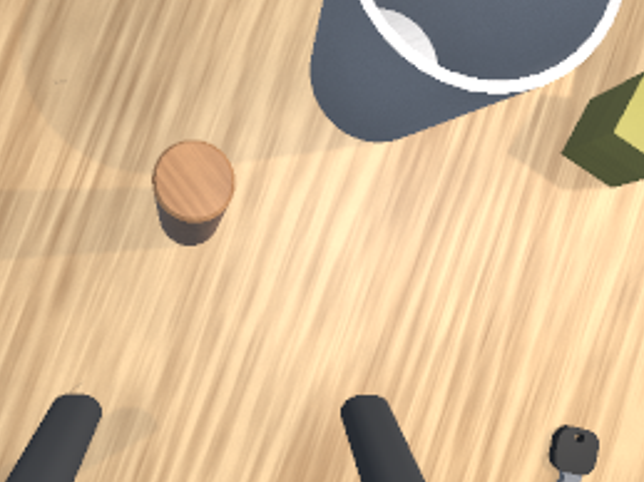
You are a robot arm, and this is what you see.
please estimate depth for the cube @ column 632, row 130 21 cm from the camera.
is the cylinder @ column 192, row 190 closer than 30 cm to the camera yep
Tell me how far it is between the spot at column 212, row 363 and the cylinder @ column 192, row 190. Looks like 8 cm.
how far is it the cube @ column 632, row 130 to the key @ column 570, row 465 My estimate is 13 cm.
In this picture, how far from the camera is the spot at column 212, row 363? 19 cm.
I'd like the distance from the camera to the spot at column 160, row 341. I'd estimate 18 cm.
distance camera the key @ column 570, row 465 22 cm from the camera.
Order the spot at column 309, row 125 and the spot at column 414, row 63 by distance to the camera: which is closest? The spot at column 414, row 63 is nearer.
